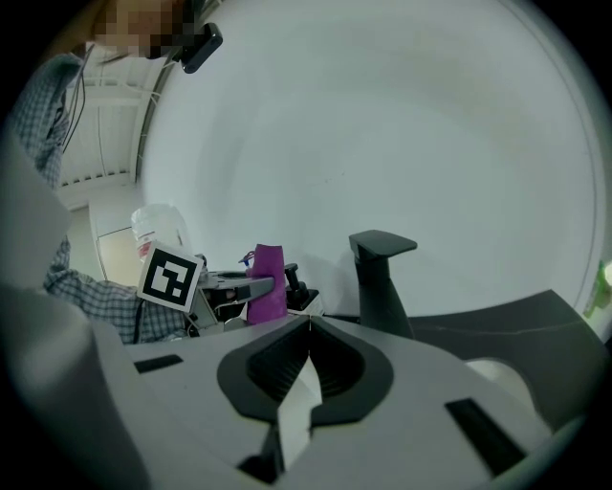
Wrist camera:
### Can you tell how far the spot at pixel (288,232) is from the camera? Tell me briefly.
Around 0.313 m.

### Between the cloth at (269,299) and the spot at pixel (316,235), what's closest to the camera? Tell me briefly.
The cloth at (269,299).

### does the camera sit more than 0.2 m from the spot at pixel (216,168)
yes

